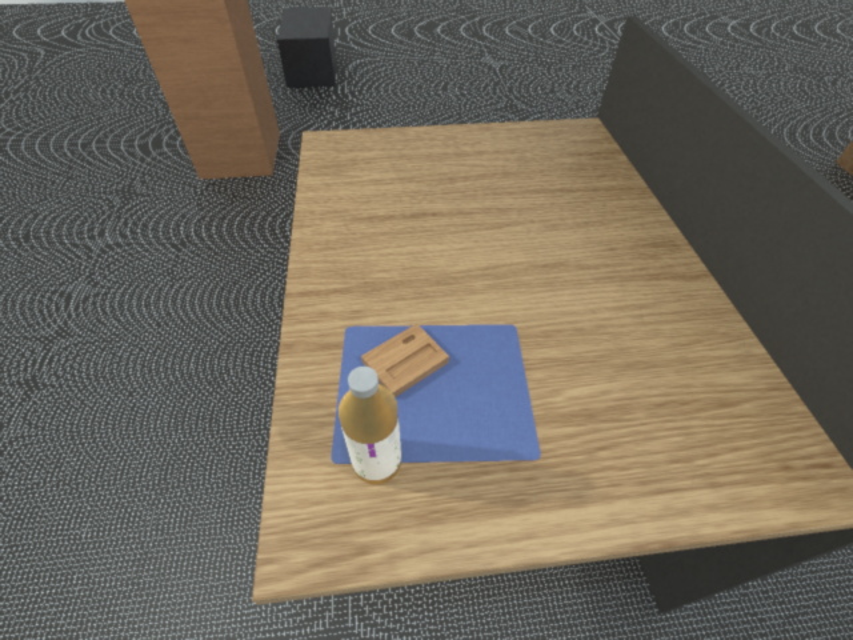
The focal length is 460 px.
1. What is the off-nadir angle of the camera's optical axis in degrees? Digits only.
40
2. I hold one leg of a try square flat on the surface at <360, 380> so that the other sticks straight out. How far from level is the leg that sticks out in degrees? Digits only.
90
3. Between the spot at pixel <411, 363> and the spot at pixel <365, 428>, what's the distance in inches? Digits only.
9
